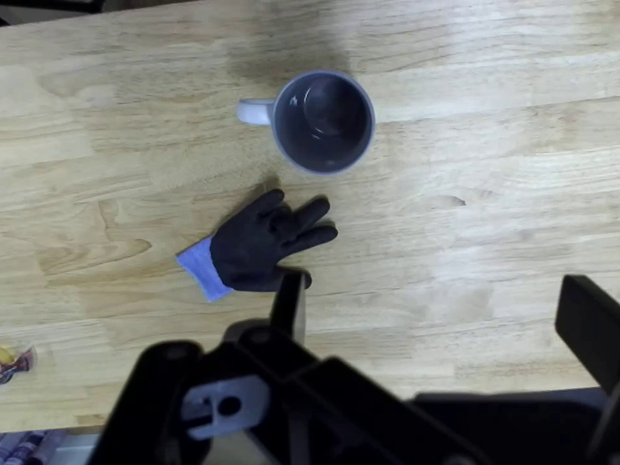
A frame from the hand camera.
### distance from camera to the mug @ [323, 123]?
49.9 centimetres.

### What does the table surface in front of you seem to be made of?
The table surface seems to be made of light-coloured wood.

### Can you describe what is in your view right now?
I see a mug and a dark glove with a lighter cuff lying on a light table, with black gripper parts at the bottom and right of the view and a small colourful item at the left edge.

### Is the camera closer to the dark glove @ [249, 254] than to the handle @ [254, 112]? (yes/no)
No.

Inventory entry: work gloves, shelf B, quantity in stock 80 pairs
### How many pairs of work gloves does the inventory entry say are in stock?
The entry says there are 80 pairs in stock.

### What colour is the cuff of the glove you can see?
The cuff of the glove is blue.

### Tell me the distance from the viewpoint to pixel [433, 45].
46.8 centimetres.

